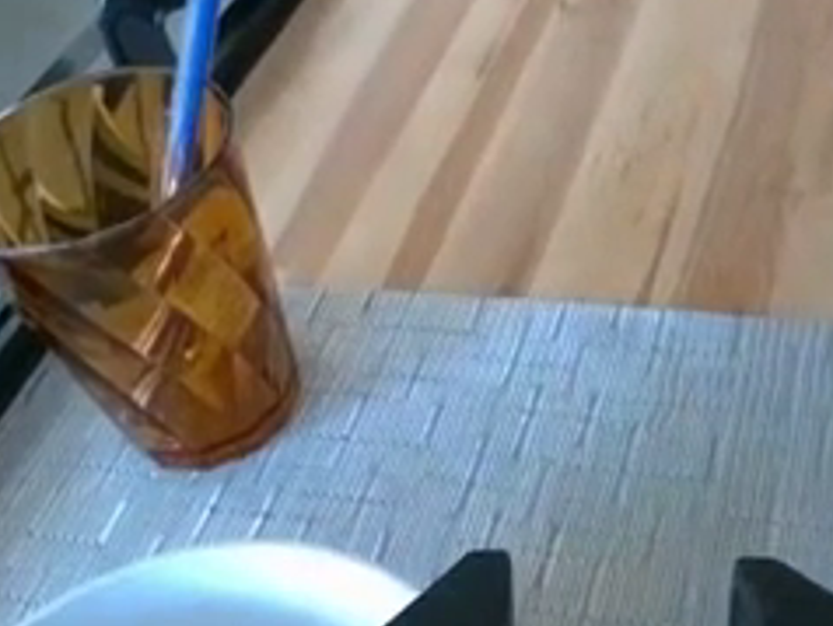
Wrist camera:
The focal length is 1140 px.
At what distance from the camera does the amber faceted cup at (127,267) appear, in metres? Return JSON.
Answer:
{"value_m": 0.327}
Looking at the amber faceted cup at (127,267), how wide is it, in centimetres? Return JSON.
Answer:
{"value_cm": 8.1}
